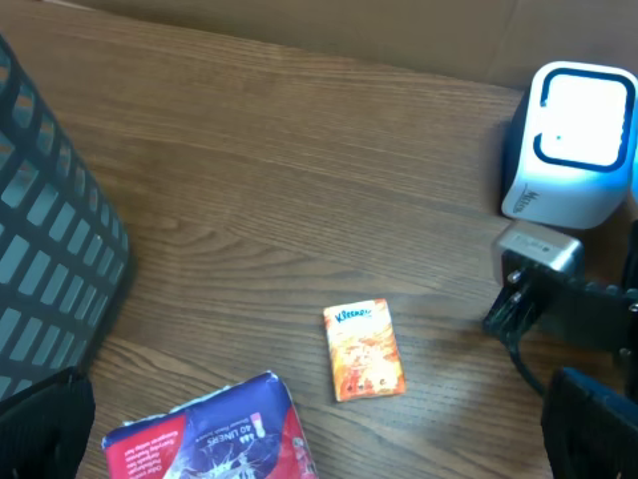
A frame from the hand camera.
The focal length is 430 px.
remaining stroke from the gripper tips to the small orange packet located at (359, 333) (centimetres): 20.5
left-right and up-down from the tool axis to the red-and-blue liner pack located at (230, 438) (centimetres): 5.3 to the left and 17.7 down
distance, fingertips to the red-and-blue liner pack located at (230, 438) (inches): 8.9
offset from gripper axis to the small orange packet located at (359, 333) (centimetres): 4.0 to the right and 14.5 down
